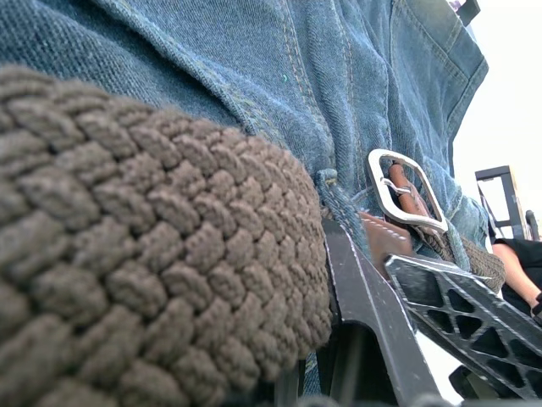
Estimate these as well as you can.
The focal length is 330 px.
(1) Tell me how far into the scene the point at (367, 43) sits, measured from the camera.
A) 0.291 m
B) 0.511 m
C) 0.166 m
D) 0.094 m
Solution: C)
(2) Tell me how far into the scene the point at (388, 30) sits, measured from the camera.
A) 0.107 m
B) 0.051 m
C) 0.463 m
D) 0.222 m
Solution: D)
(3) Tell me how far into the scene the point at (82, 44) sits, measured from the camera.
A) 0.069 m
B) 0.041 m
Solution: A)
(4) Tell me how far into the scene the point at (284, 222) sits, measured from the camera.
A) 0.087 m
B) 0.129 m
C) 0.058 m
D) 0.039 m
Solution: C)
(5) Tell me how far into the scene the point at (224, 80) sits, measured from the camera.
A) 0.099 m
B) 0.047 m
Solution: A)
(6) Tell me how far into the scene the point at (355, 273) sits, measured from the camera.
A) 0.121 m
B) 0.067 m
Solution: B)
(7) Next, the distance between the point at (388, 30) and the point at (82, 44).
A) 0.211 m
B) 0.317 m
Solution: A)
